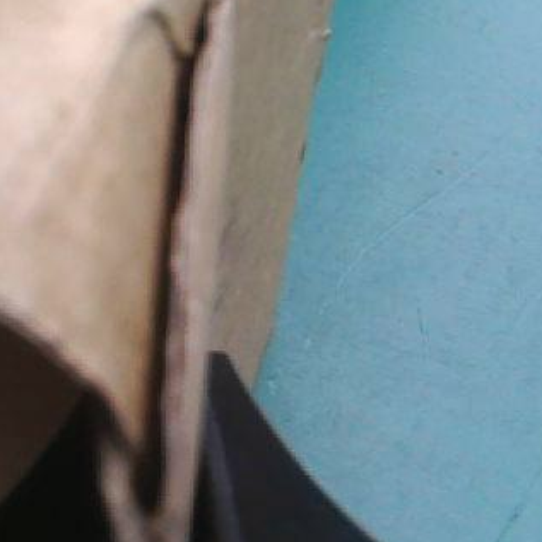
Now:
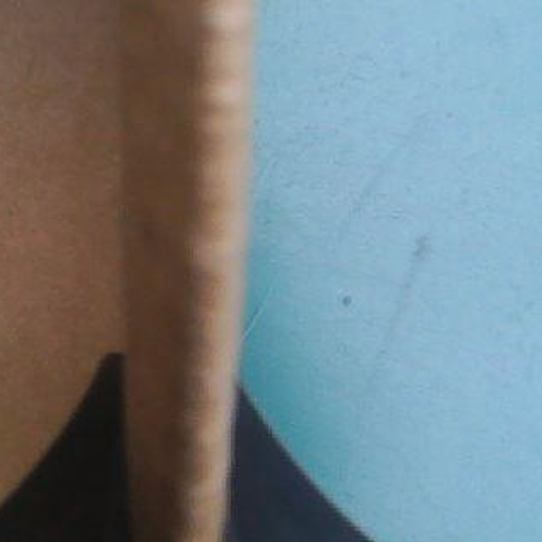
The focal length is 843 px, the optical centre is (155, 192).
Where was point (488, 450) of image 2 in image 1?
out of view
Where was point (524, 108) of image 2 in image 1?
out of view
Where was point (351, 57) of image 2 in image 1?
out of view
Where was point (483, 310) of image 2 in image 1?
out of view
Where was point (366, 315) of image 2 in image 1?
out of view
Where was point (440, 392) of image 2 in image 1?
out of view
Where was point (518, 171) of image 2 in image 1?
out of view
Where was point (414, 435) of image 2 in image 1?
out of view
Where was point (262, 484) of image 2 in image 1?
on the gripper
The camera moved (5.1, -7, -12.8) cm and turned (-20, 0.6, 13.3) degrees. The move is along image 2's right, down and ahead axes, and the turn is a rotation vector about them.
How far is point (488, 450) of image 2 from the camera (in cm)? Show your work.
Match in image 1: out of view, so can't triangulate
Depth by eye ≈ 33.5 cm
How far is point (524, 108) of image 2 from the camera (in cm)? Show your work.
Match in image 1: out of view, so can't triangulate
Depth by eye ≈ 36.1 cm
